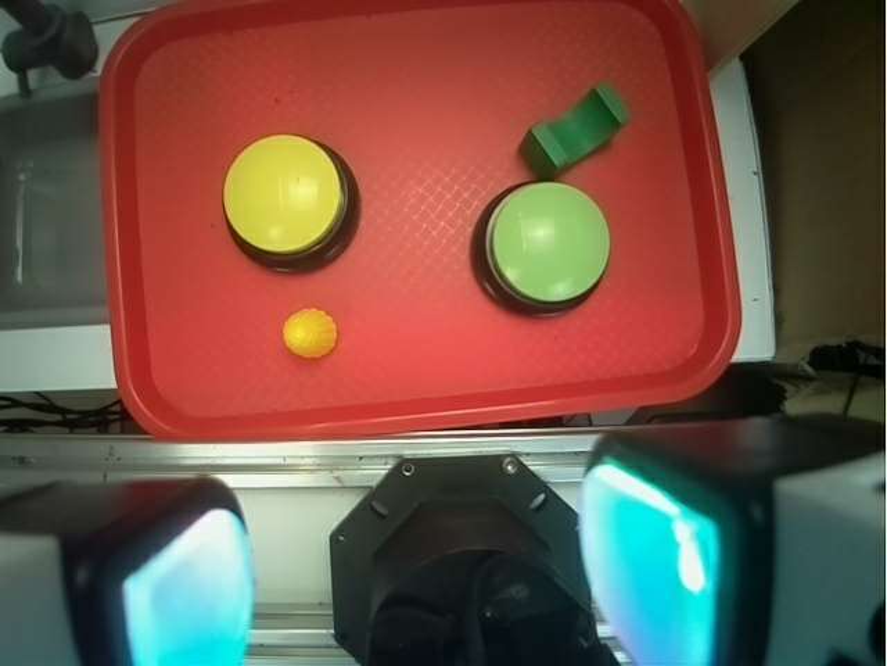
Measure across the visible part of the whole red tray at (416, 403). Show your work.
Physical span ≈ 41.7 cm
Opposite edges: (104, 224), (726, 205)
Apparent span = √((726 − 104)² + (224 − 205)²) = 622 px
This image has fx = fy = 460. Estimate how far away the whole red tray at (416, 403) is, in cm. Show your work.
Depth = focal length × physical span ÷ apparent span = 460 × 41.7 ÷ 622 = 30.8 cm
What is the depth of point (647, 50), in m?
0.312
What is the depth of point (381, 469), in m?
0.283
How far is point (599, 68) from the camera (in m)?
0.311
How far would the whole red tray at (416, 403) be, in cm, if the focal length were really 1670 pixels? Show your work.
Depth = focal length × physical span ÷ apparent span = 1670 × 41.7 ÷ 622 = 112.0 cm
